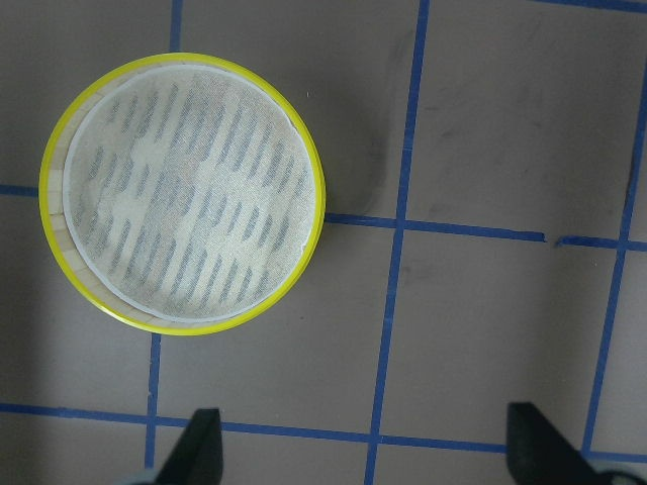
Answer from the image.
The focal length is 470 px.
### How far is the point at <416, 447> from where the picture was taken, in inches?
20.3 inches.

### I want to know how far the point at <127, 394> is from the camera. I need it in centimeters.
50.4 centimeters from the camera.

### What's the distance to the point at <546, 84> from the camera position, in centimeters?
Close to 47.0 centimeters.

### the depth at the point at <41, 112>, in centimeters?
About 46.8 centimeters.

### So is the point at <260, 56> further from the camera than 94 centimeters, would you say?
no

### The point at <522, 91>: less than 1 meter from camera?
yes

